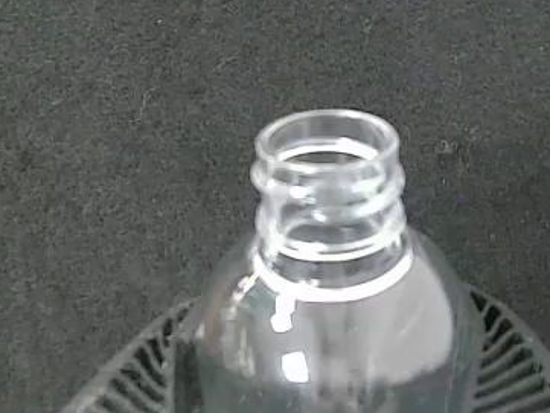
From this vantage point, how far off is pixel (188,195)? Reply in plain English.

Looking through the camera, pixel (188,195) is about 21.5 cm away.

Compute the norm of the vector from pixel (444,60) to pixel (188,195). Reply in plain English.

Between pixel (444,60) and pixel (188,195), the distance is 9.2 cm.

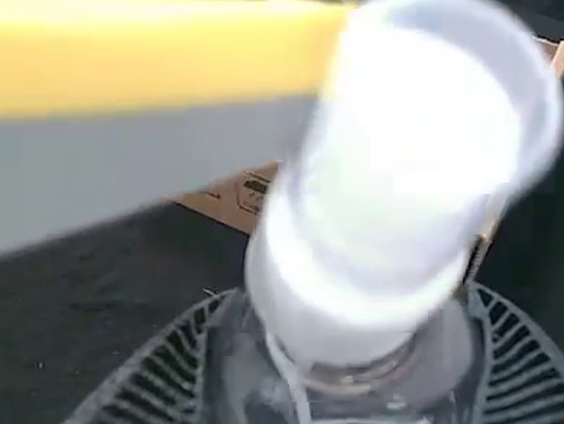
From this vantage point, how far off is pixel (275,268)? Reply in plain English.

Looking through the camera, pixel (275,268) is about 8.6 cm away.

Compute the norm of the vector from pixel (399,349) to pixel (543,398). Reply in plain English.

Between pixel (399,349) and pixel (543,398), the distance is 2.1 cm.

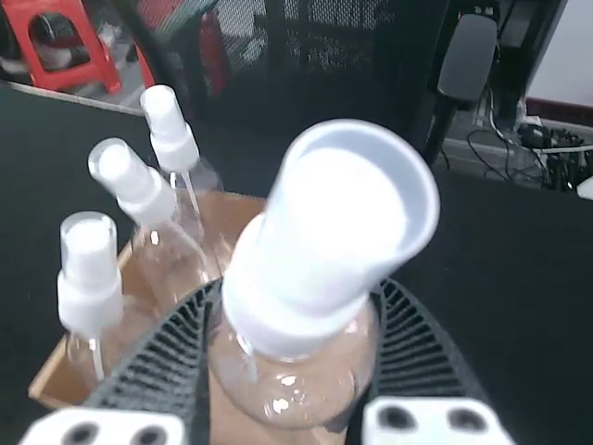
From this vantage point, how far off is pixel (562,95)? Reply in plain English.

Looking through the camera, pixel (562,95) is about 135.5 cm away.

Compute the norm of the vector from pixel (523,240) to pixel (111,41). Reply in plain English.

Between pixel (523,240) and pixel (111,41), the distance is 177.8 cm.

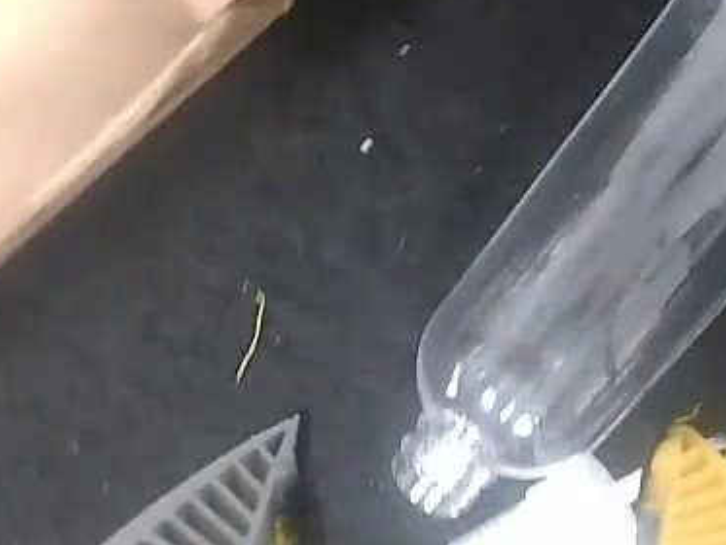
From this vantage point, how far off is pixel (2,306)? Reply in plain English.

Looking through the camera, pixel (2,306) is about 21.4 cm away.

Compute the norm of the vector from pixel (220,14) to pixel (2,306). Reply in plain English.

Between pixel (220,14) and pixel (2,306), the distance is 10.6 cm.

